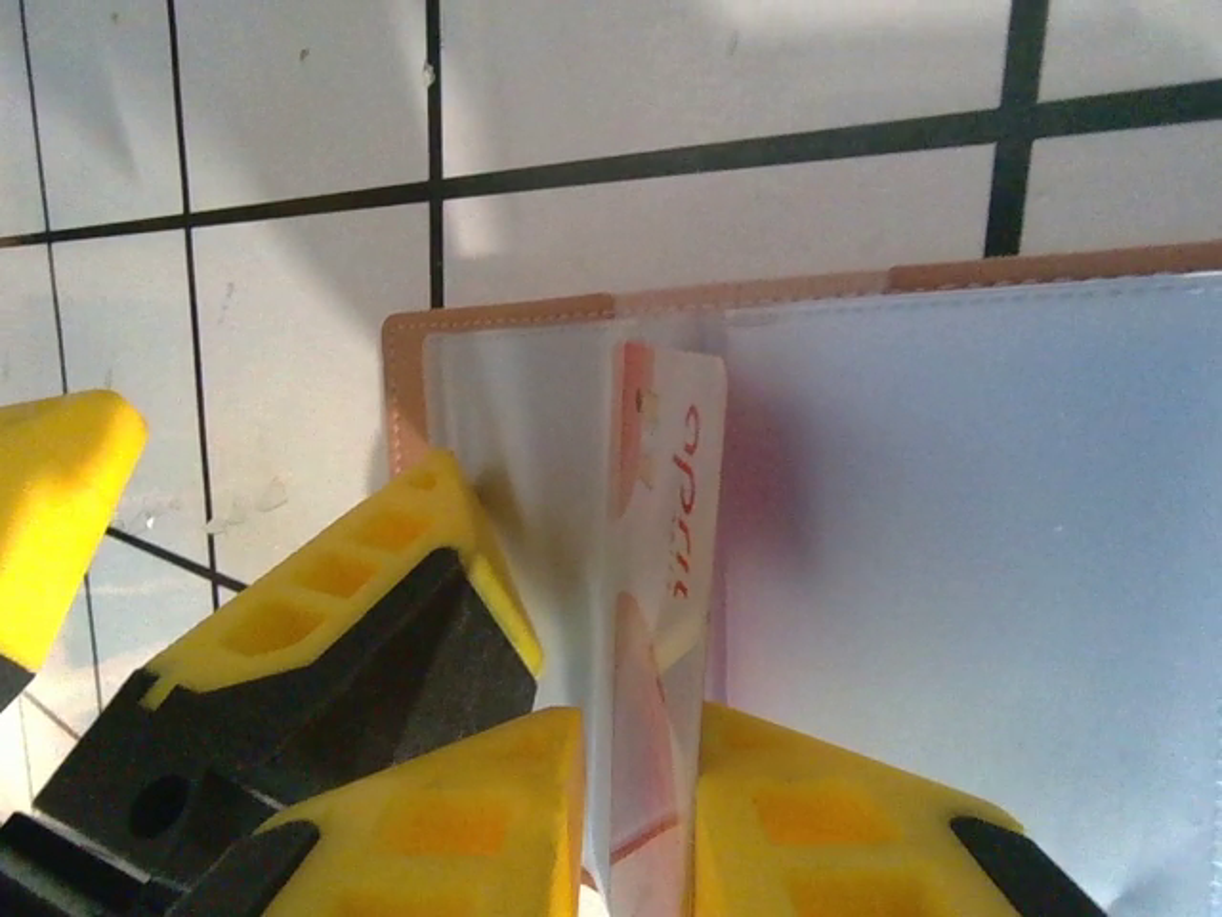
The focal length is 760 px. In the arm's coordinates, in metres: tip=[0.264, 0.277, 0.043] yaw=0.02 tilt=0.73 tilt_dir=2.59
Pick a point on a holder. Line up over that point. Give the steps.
Holder: at (915, 533)
Spot straight below the gripper: (740, 672)
Error right in the image: about 0.025 m
Error up in the image: about 0.024 m
Image right, in the arm's axes = (cos(yaw), sin(yaw)) = (cos(0.02), sin(0.02)) = (1.000, 0.020)
Image up, in the arm's axes = (-sin(yaw), cos(yaw)) = (-0.020, 1.000)
Move = error right * image right + error up * image up = 0.025 * (1.000, 0.020) + 0.024 * (-0.020, 1.000) = (0.025, 0.025) m
Goal = tip + move = (0.264, 0.277) + (0.025, 0.025) = (0.289, 0.302) m
Distance to move = sqrt(0.025^2 + 0.025^2) = 0.035 m
Lined up to begin with (within 0.02 m)? 0.035 >= 0.02, so no
